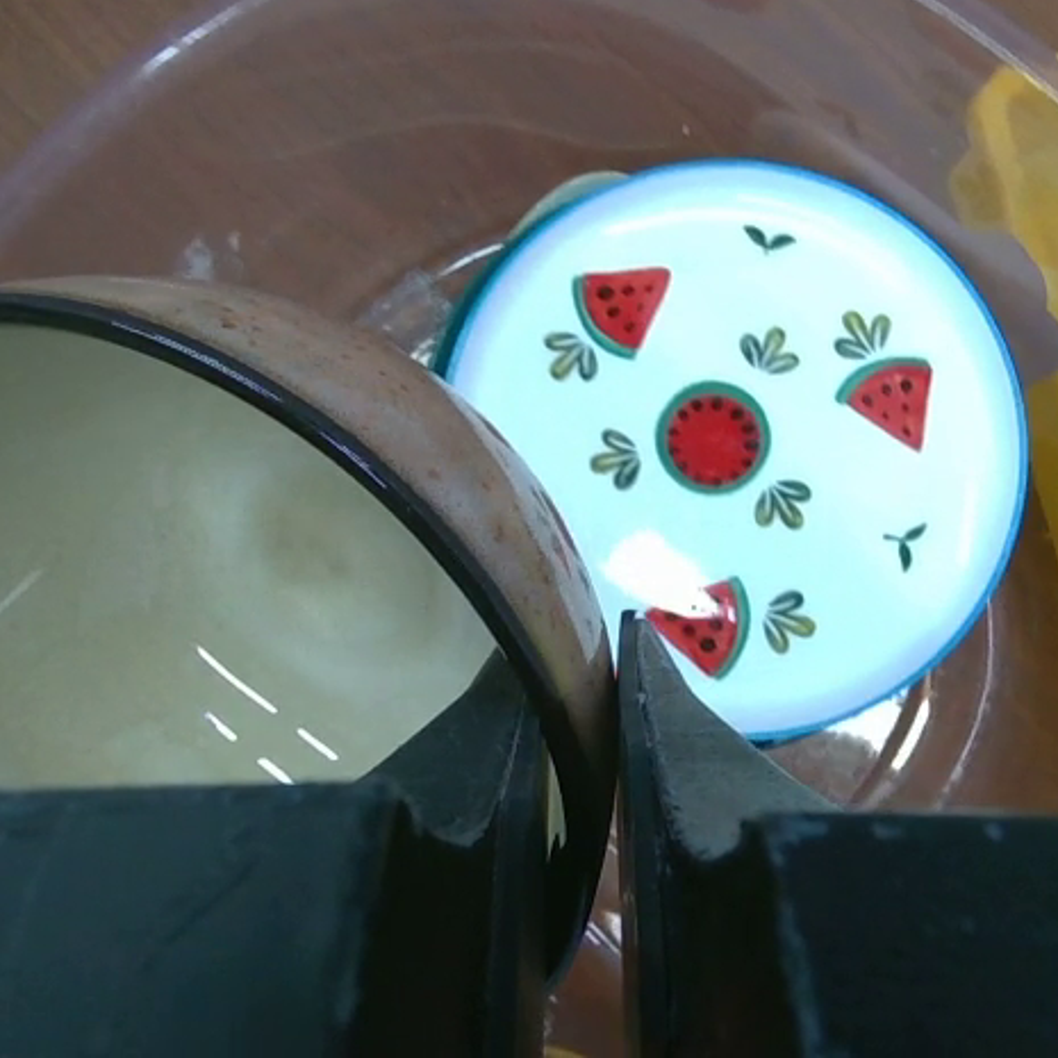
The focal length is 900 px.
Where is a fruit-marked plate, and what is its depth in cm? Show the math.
Pixel: (751, 385)
Edge pixels: (608, 186), (932, 665)
Size in the image = sqrt((932 - 608)**2 + (665 - 186)**2) = 578 px
Actual size ~ 20.3 cm
Depth = focal length * actual size / size in the image = 900 * 20.3 / 578 = 31.6 cm
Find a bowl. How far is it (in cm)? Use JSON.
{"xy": [180, 535], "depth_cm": 15.7}
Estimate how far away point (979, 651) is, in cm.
39.5
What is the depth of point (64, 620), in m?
0.16
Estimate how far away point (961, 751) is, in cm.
39.2
